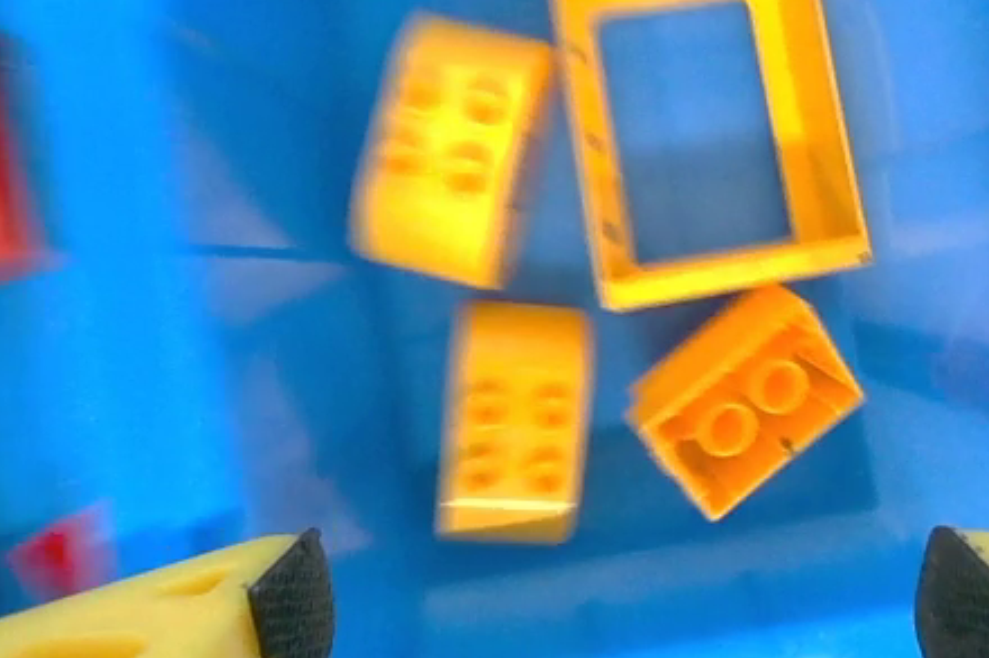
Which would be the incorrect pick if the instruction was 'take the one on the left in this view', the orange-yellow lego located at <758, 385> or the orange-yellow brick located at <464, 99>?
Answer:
The orange-yellow lego
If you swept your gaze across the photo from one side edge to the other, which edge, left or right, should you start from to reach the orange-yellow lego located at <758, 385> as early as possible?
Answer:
Right
